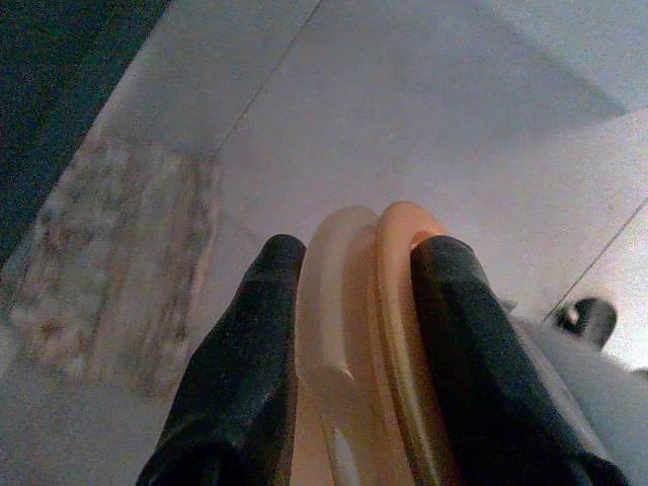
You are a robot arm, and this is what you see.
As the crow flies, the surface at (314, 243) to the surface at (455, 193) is 22 in.
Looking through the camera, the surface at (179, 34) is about 24 in away.
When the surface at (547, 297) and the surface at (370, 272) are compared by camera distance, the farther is the surface at (547, 297).
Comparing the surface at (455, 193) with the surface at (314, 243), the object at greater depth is the surface at (455, 193).
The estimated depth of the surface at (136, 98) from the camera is 24 in.
